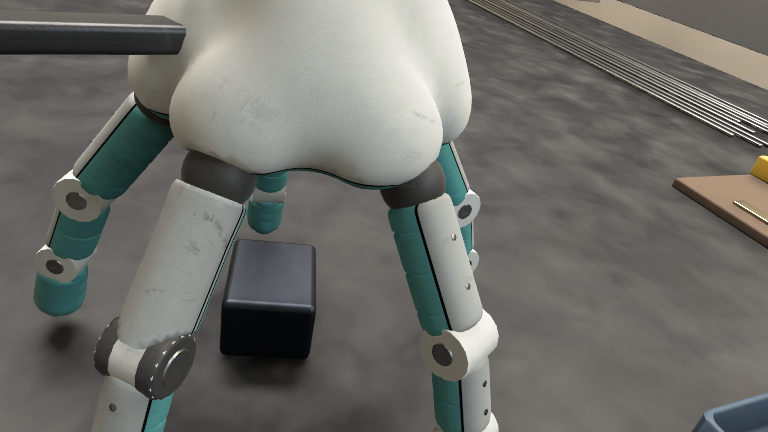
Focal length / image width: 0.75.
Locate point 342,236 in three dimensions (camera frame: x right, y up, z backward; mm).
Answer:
(-24, -12, -339)

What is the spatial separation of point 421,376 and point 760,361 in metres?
0.191

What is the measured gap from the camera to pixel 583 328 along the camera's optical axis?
1.002ft

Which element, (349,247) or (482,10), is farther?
(482,10)

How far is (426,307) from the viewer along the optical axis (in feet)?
0.549

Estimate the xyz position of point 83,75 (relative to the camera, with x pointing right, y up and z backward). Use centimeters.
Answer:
(-24.5, 11.4, -47.3)

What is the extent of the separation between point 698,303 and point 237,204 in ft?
0.998

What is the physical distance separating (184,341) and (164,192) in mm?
218

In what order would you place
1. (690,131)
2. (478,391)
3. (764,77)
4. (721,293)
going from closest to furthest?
(478,391)
(721,293)
(690,131)
(764,77)

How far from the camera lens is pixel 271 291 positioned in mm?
240

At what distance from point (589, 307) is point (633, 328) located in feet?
0.080

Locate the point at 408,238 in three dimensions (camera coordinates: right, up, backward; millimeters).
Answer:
(7, -6, -164)

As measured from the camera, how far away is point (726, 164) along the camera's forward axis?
569 millimetres

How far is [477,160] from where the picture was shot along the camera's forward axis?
46.9 centimetres

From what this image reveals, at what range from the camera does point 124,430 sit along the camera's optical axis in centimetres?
14.5

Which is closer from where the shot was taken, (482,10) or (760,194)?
(760,194)

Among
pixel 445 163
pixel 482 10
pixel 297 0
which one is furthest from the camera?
pixel 482 10

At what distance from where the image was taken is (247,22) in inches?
5.51

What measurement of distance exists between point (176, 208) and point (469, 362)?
9.0 cm

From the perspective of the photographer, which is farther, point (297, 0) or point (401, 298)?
point (401, 298)

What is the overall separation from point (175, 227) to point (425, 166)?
0.216 ft

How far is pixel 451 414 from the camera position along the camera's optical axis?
6.90 inches

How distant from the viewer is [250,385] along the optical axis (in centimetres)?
23.5
